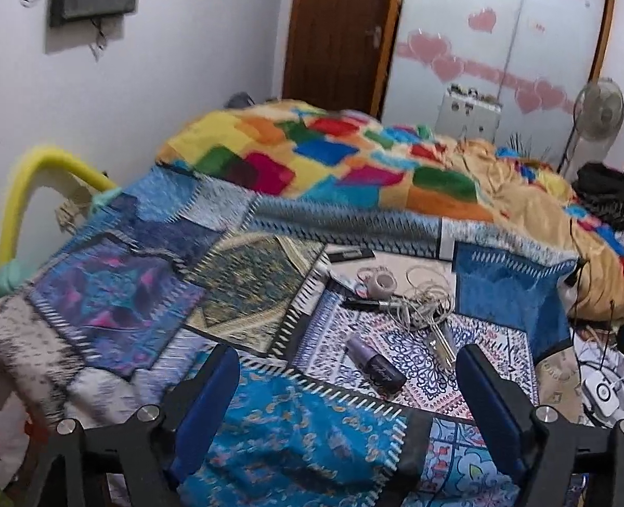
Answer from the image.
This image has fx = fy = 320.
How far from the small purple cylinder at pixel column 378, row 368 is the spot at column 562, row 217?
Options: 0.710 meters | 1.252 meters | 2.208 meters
0.710 meters
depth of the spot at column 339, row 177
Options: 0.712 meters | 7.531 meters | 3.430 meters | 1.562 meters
0.712 meters
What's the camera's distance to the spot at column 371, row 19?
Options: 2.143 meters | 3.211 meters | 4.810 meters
2.143 meters
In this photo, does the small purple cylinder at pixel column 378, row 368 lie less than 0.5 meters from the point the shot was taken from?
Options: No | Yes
Yes
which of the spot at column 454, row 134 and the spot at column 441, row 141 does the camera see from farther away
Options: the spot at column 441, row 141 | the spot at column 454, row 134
the spot at column 454, row 134
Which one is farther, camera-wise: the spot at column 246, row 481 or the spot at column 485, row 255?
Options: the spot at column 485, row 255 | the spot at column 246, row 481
the spot at column 485, row 255
